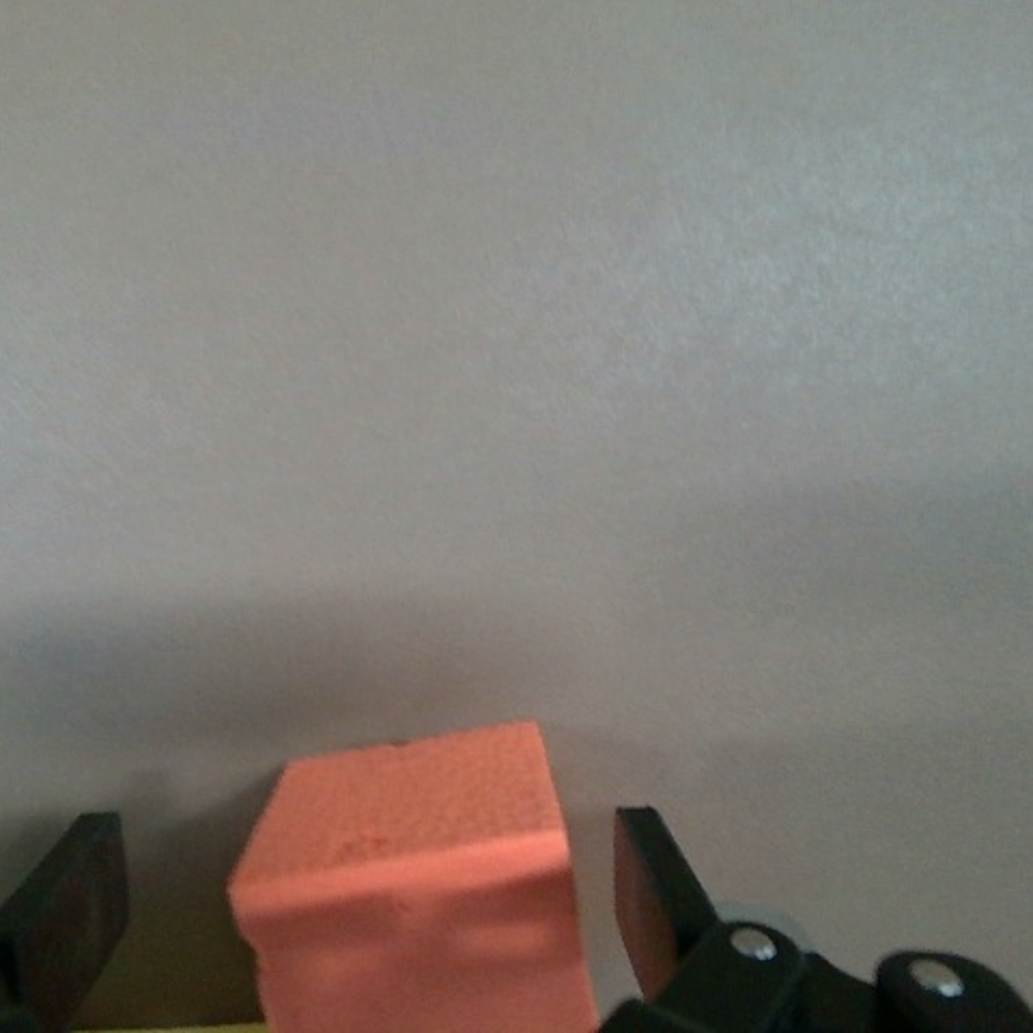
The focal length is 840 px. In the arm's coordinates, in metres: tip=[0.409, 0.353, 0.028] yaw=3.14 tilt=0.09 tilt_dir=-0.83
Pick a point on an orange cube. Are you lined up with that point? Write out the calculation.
Orange cube: pixel (403, 879)
Spot straight below the gripper: (371, 823)
Gap right in the picture ≈ 0.009 m
Gap up in the picture ≈ 0.001 m
Picture right, in the arm's axes = (cos(yaw), sin(yaw)) = (cos(3.14), sin(3.14)) = (-1.000, 0.002)
Picture up, in the arm's axes = (-sin(yaw), cos(yaw)) = (-0.002, -1.000)
Move = gap right × picture right + gap up × picture up = 0.009 × (-1.000, 0.002) + 0.001 × (-0.002, -1.000) = (-0.009, -0.001) m
New position = tip + move = (0.409, 0.353) + (-0.009, -0.001) = (0.400, 0.352) m
Distance to move = √((-0.009)² + (-0.001)²) = 0.009 m
Lined up (within 0.02 m)? 0.009 < 0.02, so yes
